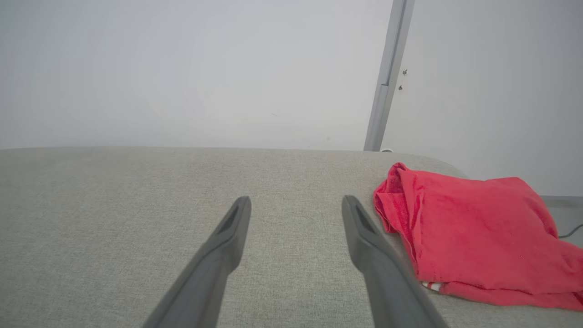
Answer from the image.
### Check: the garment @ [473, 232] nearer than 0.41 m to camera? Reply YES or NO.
YES

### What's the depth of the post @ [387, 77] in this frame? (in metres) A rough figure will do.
Close to 0.61 m.

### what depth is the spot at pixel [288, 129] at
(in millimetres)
Close to 634 mm.

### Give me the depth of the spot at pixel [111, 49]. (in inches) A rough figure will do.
It's roughly 20 in from the lens.

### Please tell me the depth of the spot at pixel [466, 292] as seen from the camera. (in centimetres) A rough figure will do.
Roughly 19 cm.

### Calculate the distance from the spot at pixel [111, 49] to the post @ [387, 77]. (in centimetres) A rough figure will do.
Approximately 70 cm.

